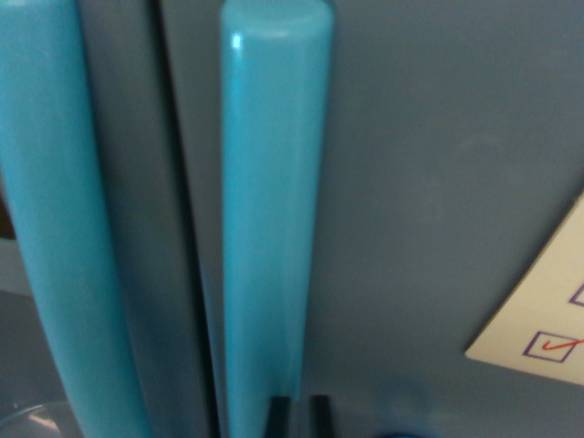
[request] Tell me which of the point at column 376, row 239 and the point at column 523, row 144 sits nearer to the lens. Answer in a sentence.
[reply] Of the point at column 523, row 144 and the point at column 376, row 239, the one nearer the lens is the point at column 523, row 144.
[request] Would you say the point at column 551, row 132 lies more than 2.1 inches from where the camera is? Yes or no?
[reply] Yes
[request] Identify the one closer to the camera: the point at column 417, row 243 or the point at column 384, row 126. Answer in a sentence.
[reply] Of the point at column 384, row 126 and the point at column 417, row 243, the one nearer the lens is the point at column 384, row 126.
